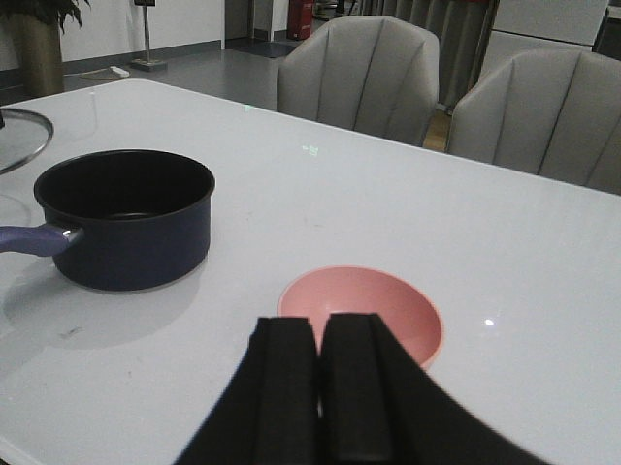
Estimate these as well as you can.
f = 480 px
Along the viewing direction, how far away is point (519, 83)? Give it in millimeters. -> Estimated at 1216mm.
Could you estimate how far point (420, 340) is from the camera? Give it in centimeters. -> About 40.7cm from the camera.
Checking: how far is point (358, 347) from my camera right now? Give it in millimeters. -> I'd say 100mm.
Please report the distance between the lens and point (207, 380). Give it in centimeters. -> Looks like 38.8cm.
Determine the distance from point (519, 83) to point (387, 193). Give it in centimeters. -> Roughly 70.4cm.
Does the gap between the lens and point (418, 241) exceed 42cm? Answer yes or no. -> yes
